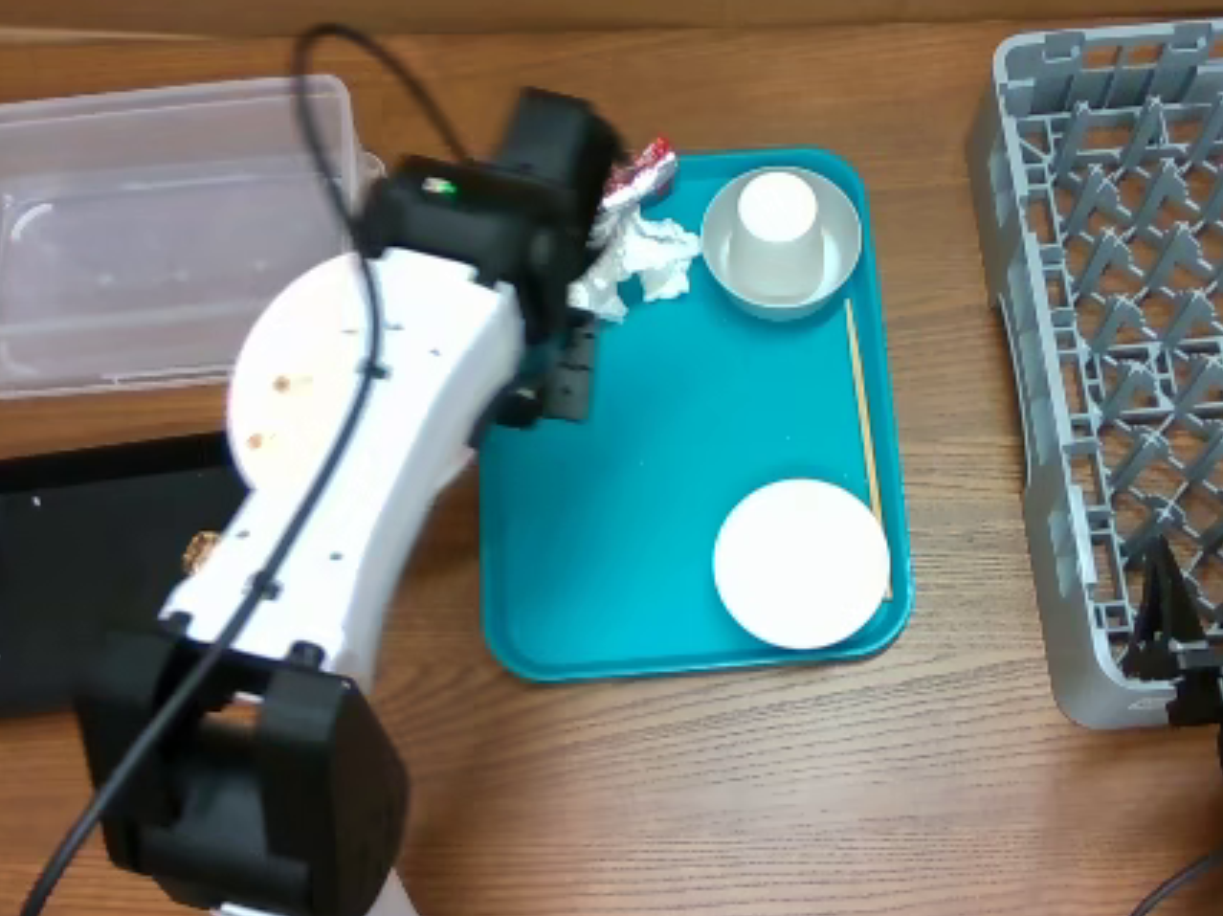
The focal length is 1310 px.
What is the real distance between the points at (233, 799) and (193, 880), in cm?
3.5
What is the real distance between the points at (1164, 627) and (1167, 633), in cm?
0.7
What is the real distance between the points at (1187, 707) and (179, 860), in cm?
50.4
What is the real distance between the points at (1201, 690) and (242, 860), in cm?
47.7
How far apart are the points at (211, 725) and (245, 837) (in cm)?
5.1
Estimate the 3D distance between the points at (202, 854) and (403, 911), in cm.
17.2
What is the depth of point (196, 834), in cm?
46.6
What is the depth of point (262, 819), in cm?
46.5
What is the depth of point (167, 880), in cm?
47.8
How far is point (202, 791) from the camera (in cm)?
46.9
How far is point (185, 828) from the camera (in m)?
0.466
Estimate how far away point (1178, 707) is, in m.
0.722
